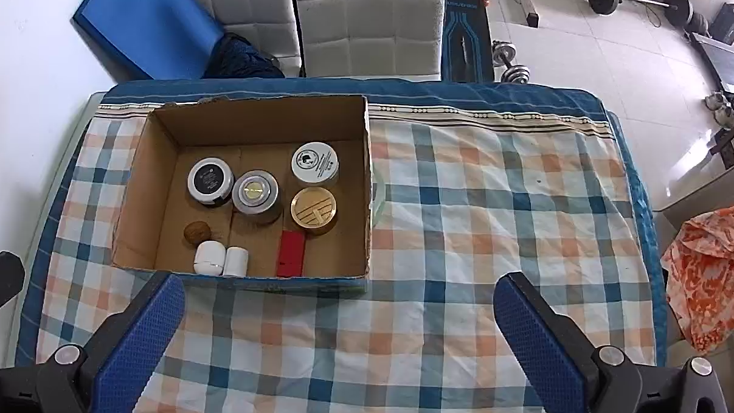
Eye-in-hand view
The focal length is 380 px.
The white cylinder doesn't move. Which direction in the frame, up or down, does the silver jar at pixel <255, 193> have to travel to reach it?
Down.
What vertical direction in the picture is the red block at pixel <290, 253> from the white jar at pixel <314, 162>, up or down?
Down.
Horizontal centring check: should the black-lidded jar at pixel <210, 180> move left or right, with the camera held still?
Right.
